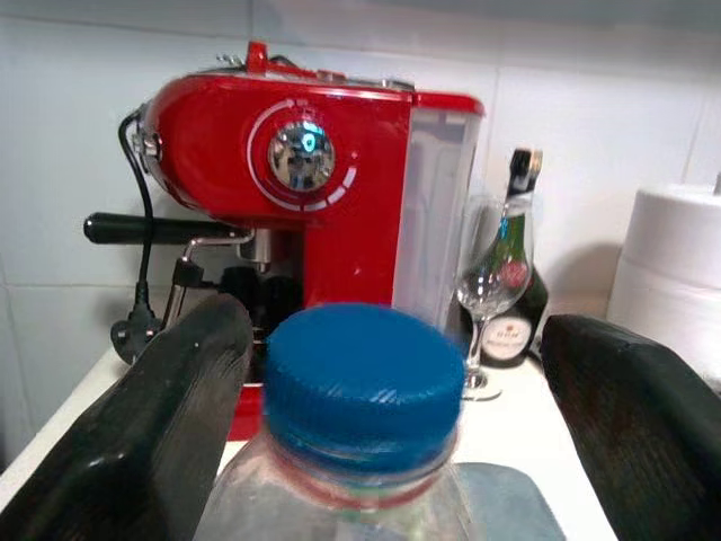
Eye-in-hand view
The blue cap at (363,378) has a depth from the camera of 7.6 centimetres.
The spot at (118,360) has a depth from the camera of 47.1 centimetres.
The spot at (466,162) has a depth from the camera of 37.5 centimetres.
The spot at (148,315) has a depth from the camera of 38.5 centimetres.
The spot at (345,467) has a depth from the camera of 7.4 centimetres.
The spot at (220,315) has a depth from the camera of 8.3 centimetres.
